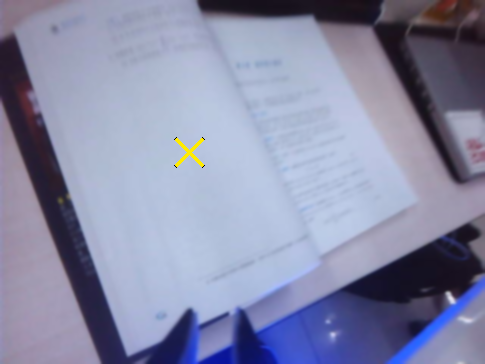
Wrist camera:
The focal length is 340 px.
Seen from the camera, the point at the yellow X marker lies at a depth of 9.5in.
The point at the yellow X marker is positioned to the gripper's left.
